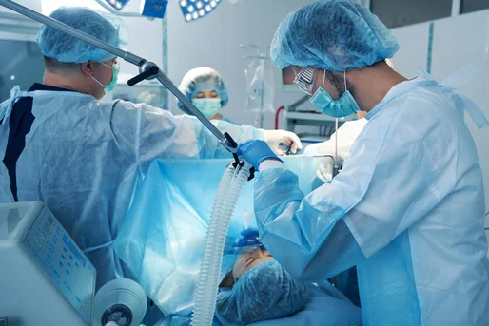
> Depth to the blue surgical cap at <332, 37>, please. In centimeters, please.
114.1cm
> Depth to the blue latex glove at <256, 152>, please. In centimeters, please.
115.3cm
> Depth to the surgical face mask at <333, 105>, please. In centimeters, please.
123.1cm
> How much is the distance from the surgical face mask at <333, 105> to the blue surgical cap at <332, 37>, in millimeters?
169mm
